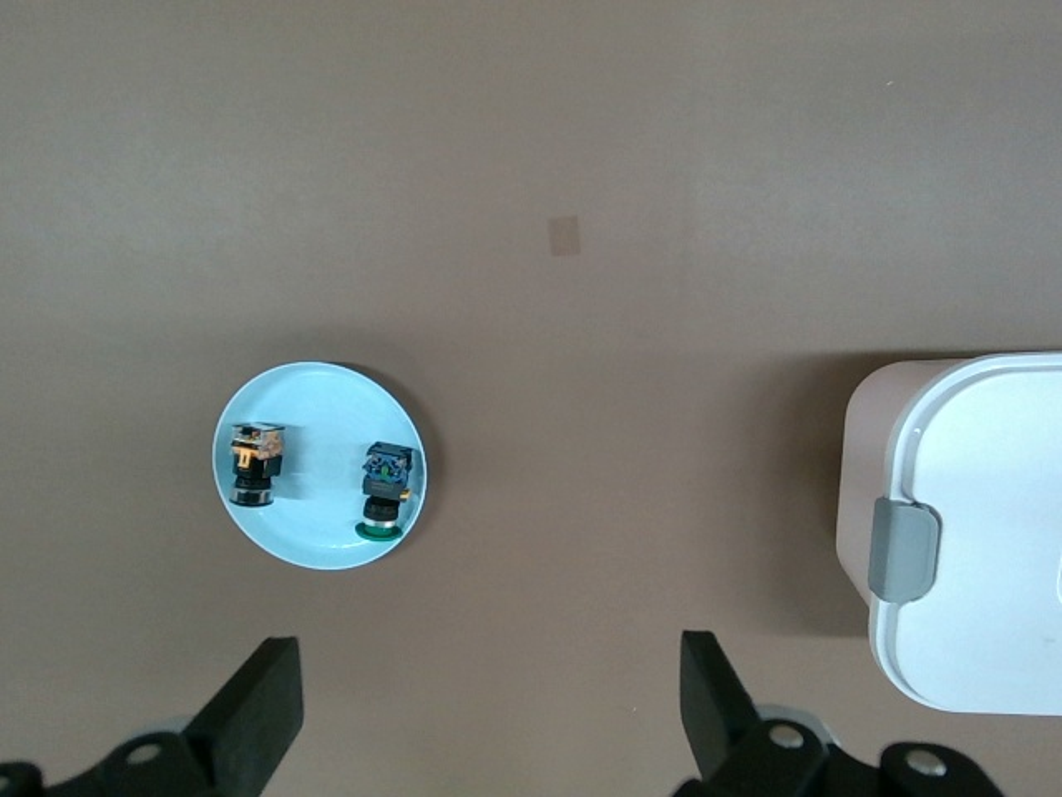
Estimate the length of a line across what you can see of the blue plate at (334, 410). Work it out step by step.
True size ≈ 17.8 cm
Opposite edges: (249, 537), (390, 396)
Apparent size = sqrt((390 - 249)^2 + (537 - 396)^2) = 199 px
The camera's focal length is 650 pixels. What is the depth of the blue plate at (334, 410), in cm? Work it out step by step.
Distance = focal length * true size / apparent size = 650 * 17.8 / 199 = 58.1 cm
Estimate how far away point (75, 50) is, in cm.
49.4
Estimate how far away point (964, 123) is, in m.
0.469
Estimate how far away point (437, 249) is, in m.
0.512
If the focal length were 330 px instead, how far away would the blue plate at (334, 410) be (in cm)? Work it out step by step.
Distance = focal length * true size / apparent size = 330 * 17.8 / 199 = 29.5 cm
